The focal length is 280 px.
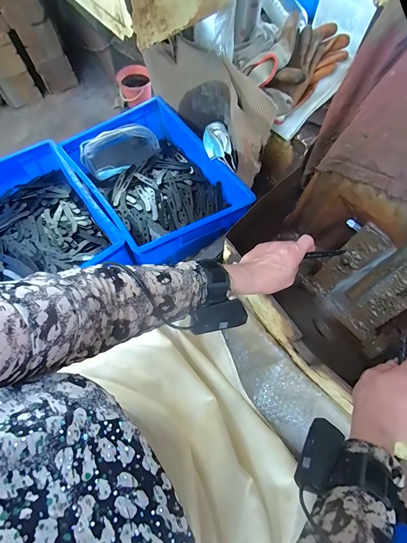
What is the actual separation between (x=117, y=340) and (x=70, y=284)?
0.085 metres

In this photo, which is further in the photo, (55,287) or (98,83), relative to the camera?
(98,83)

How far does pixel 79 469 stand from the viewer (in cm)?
17.9

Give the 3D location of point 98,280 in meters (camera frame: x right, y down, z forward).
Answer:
(-0.102, 0.009, 0.275)

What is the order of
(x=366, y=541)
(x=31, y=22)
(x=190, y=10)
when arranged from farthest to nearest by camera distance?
(x=31, y=22), (x=190, y=10), (x=366, y=541)

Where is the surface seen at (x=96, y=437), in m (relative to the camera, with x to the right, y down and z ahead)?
(-0.074, 0.116, 0.196)

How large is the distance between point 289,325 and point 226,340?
20.9cm

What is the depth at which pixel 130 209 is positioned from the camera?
0.717 meters

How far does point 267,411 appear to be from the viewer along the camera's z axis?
0.532m

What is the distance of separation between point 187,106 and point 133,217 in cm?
30.1

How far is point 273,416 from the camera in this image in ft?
1.745

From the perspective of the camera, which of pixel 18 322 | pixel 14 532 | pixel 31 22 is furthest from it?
pixel 31 22

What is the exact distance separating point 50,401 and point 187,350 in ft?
1.266

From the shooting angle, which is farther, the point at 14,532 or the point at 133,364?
the point at 133,364

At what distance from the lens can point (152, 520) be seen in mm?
184

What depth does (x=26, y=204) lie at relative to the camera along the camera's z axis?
0.713 metres

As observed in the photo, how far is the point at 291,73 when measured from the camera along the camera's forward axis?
20.52 inches

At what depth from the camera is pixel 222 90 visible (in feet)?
1.930

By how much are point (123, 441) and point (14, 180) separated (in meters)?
0.756

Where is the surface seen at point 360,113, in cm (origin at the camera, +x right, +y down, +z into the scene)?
(23.9, -24.1, 43.1)

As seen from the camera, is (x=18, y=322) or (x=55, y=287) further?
(x=55, y=287)

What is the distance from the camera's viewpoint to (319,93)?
0.551 m

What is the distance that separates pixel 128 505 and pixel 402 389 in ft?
1.108
